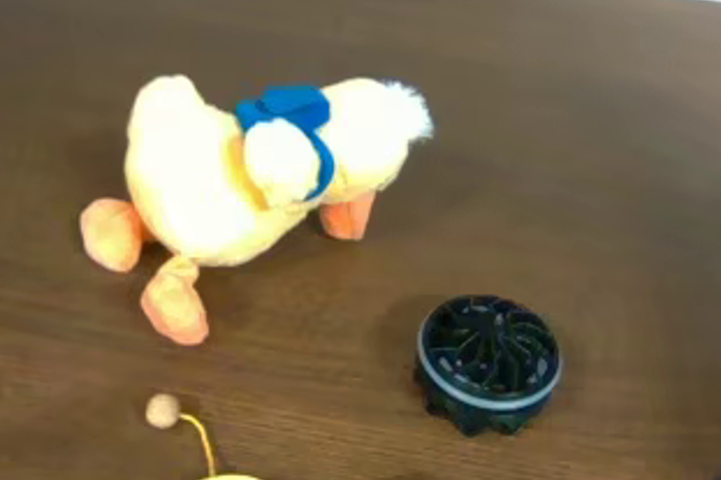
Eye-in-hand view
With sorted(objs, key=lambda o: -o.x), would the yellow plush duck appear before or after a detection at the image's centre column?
After.
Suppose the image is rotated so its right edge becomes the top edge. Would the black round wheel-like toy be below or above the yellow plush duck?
Above.
